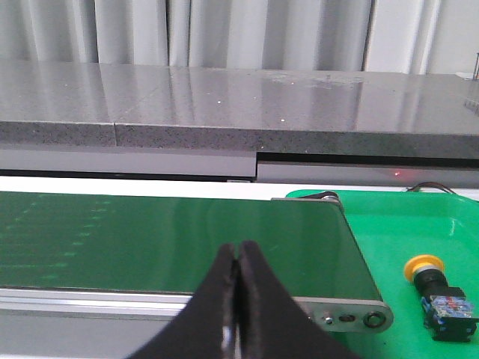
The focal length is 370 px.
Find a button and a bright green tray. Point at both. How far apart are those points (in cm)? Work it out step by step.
Button: at (438, 292), depth ≈ 33.7 cm
Bright green tray: at (404, 224), depth ≈ 49.9 cm
Offset in the image plane ≈ 5.8 cm
Depth offset = 49.9 - 33.7 = 16.2 cm
Distance = √(offset in the image plane² + depth offset²) = √(5.8² + 16.2²) = 17.2 cm
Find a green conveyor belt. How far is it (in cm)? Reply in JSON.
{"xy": [173, 243], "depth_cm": 33.6}
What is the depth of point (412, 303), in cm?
37.0
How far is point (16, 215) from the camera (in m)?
0.373
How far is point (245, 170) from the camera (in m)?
0.609
